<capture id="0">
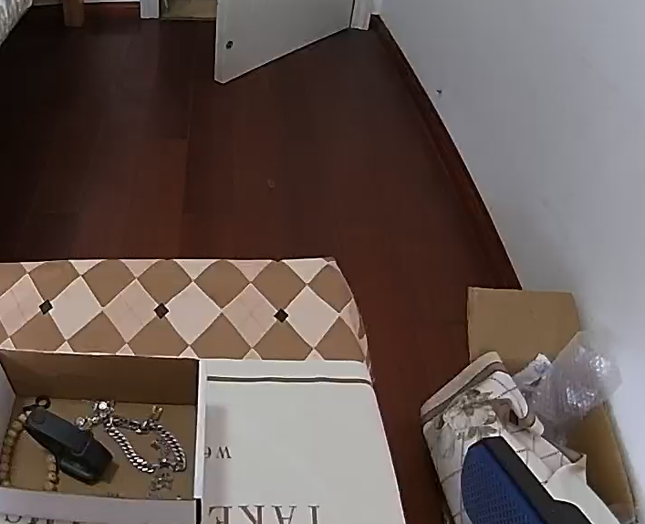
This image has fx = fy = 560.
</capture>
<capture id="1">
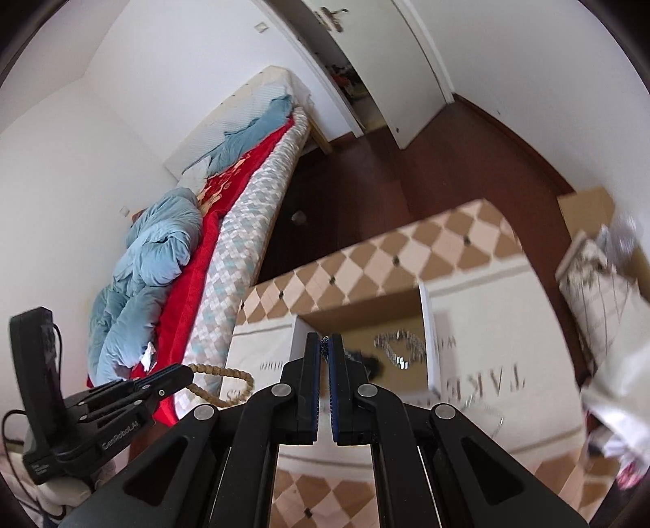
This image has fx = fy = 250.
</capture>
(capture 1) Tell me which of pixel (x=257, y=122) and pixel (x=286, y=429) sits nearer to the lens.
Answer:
pixel (x=286, y=429)
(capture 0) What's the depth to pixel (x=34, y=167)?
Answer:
134.1 centimeters
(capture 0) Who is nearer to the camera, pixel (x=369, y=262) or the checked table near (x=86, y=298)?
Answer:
the checked table near (x=86, y=298)
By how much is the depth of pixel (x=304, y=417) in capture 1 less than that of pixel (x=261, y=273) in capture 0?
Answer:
53.4 centimeters
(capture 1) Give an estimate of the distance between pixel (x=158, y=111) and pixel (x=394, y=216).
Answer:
238.2 centimeters
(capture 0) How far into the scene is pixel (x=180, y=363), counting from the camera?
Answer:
43.9 centimeters
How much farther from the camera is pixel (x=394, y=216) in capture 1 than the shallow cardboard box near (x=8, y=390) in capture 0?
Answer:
70.4 centimeters
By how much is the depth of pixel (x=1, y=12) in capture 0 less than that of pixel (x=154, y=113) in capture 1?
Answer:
56.9 centimeters
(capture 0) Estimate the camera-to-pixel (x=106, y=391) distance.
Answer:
45.4 centimeters
